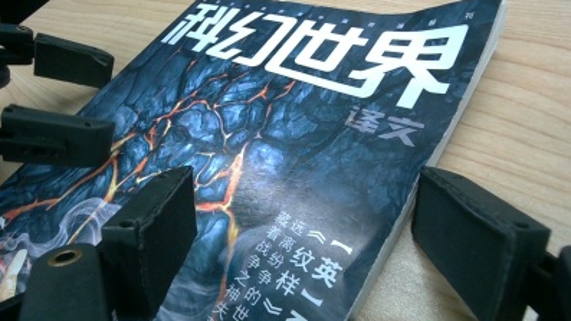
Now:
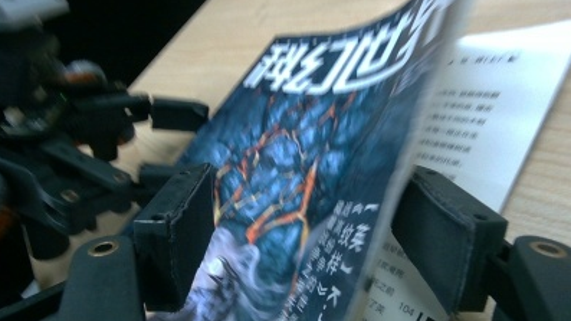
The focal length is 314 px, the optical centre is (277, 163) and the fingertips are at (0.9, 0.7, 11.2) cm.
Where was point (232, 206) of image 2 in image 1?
[132, 180]
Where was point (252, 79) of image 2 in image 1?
[171, 35]
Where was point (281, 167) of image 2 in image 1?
[197, 143]
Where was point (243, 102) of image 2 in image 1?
[159, 62]
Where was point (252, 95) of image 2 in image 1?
[170, 54]
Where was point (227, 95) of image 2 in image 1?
[140, 51]
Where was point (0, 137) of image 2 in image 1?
out of view
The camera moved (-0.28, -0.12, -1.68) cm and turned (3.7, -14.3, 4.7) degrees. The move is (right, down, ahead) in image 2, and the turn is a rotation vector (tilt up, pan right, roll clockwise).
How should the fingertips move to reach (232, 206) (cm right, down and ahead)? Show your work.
Same point in image 1: (132, 180)
Lens distortion: small, but the point shifts too little to triangulate reliably
Depth by eye ≈ 16.5 cm
Right of the camera = (x - centre x) * depth / focal length = (232 - 277) * 16.5 / 314 = -2.4 cm
Down from the camera = (y - centre y) * depth / focal length = (206 - 163) * 16.5 / 314 = 2.3 cm
Offset = (right, down, depth) - fingertips = (-2.4, 2.3, 16.5) - (0.9, 0.7, 11.2) = (-3.3, 1.6, 5.3) cm
If I closed now, would that point be between the fingertips? no
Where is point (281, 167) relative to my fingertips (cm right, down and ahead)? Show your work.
Same point in image 1: (197, 143)
Lens distortion: small
With the camera's turn undone = (197, 143) rotated by (-3.7, 14.3, -4.7) degrees = (277, 167)
Disparity in x = 277 - 281 = -4 px, too small to triangulate
Depth by eye ≈ 16.2 cm
Right of the camera = (x - centre x) * depth / focal length = (281 - 277) * 16.2 / 314 = 0.2 cm
Down from the camera = (y - centre y) * depth / focal length = (167 - 163) * 16.2 / 314 = 0.2 cm
Offset = (right, down, depth) - fingertips = (0.2, 0.2, 16.2) - (0.9, 0.7, 11.2) = (-0.7, -0.5, 5.0) cm
If I closed now, would that point be between the fingertips? no
